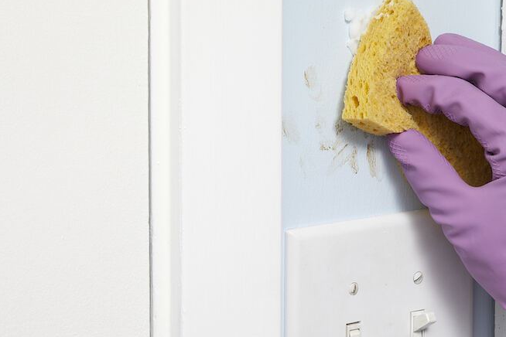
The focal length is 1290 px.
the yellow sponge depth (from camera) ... 639 mm
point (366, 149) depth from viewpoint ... 667 mm
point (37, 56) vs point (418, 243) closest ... point (37, 56)
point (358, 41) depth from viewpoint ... 647 mm
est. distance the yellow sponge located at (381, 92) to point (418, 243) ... 92 mm
